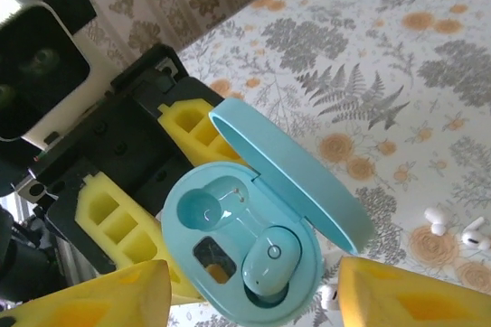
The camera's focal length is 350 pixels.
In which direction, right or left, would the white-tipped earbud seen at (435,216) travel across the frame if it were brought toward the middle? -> Left.
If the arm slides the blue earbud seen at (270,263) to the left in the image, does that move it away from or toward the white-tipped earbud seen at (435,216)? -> Away from.
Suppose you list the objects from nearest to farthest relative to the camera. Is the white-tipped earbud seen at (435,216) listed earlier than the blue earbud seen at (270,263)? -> No.
